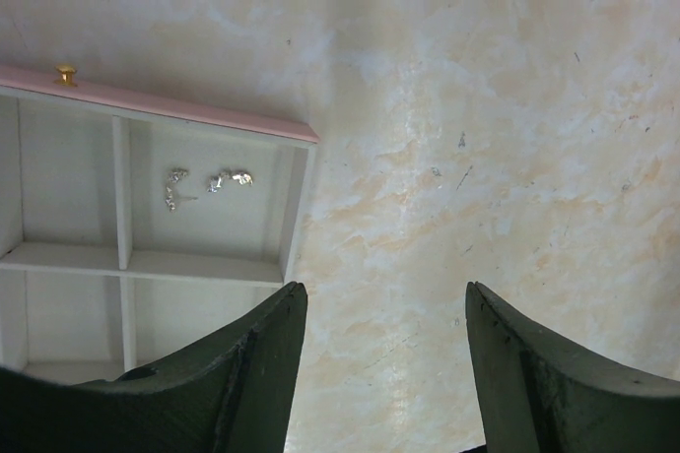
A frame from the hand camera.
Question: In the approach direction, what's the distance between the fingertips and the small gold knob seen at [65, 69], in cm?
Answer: 8.7 centimeters

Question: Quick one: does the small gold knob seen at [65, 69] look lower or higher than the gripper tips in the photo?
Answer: higher

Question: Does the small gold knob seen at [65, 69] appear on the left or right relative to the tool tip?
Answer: left

